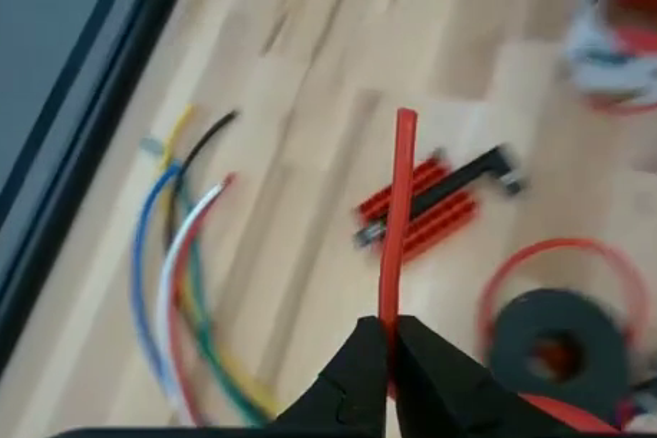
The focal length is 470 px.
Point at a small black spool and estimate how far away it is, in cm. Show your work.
Location: (552, 320)
Edge pixels: (548, 397), (581, 294)
Span in the image = √((581 - 548)² + (397 - 294)²) = 108 px
Real span ≈ 5.4 cm
Depth = focal length × real span / span in the image = 470 × 5.4 / 108 = 23.5 cm
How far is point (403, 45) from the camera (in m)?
0.333
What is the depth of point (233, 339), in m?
0.300
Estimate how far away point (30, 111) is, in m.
1.560
